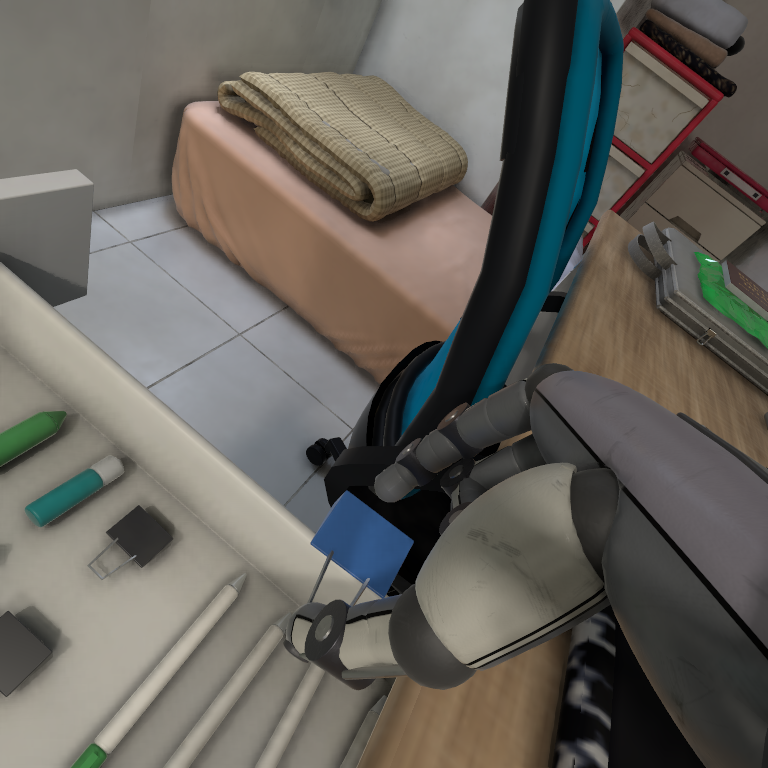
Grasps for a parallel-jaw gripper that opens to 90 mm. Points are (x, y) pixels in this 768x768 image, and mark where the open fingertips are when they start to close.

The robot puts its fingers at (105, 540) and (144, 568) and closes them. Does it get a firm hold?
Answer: No

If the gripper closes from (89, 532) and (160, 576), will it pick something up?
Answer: Yes

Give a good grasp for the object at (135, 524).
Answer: [[93, 518], [159, 583]]

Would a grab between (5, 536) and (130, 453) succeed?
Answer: No

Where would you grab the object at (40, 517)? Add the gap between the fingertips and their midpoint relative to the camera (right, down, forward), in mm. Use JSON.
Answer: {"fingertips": [[55, 472], [100, 515]], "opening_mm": 36, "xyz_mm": [-171, 61, 260]}

